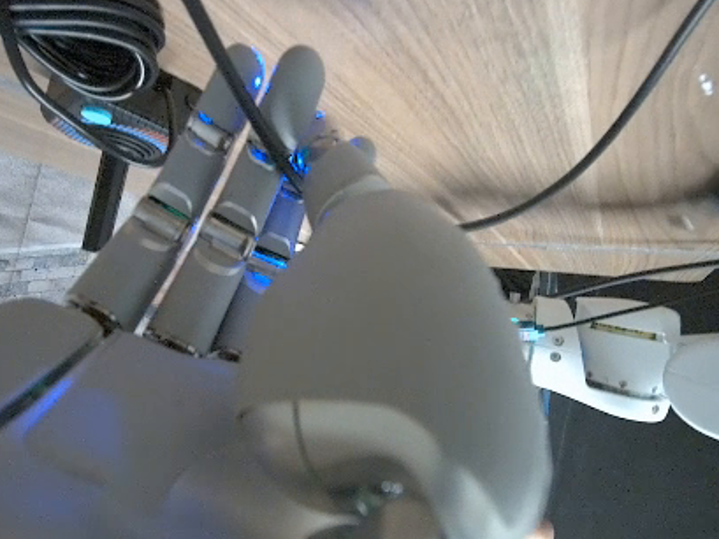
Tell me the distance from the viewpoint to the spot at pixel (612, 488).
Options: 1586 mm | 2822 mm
1586 mm
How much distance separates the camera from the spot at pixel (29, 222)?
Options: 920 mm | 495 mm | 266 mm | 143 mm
495 mm
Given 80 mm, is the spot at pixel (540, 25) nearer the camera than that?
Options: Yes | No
No
